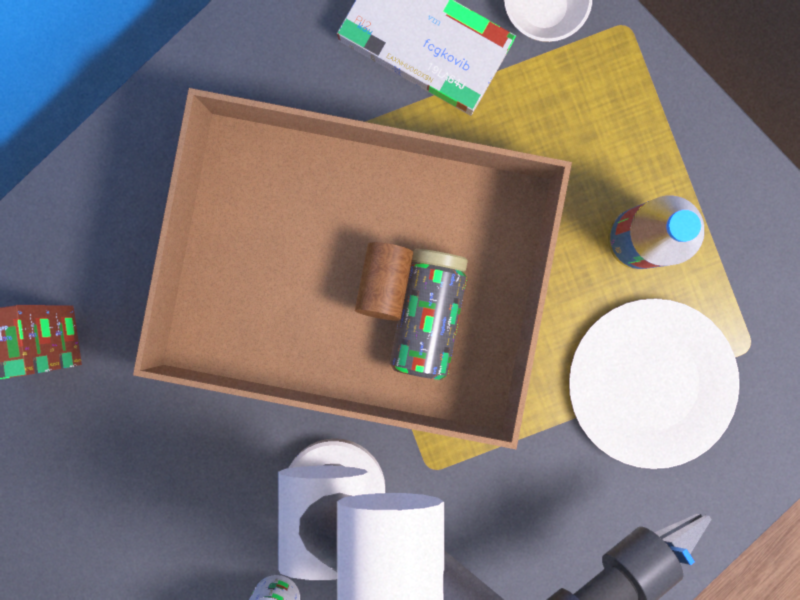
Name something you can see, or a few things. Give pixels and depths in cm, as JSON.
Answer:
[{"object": "cylinder", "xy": [384, 281], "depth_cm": 120.7}, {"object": "bottle", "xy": [656, 233], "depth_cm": 111.3}]

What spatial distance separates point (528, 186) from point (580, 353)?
0.20 m

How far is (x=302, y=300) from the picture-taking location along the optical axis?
1.28 meters

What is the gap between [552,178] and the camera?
126.4 centimetres

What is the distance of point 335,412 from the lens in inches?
45.97

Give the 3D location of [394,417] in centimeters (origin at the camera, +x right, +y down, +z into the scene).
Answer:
(-0.6, 12.3, 119.4)

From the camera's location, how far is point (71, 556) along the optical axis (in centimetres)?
128.8

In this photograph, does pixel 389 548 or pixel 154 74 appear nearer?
pixel 389 548

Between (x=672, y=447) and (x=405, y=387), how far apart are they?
1.004ft

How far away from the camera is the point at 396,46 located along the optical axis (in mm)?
1252

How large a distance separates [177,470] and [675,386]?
1.870ft

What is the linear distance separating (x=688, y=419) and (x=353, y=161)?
0.48 metres

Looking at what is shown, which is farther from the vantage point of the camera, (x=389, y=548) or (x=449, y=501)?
(x=449, y=501)

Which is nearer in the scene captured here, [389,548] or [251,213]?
[389,548]

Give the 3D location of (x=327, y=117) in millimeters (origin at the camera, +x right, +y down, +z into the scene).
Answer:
(-74, -187, 1169)

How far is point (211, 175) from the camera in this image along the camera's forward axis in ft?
4.22

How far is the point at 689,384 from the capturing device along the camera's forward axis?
1.28 metres

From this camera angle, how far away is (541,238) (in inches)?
49.52
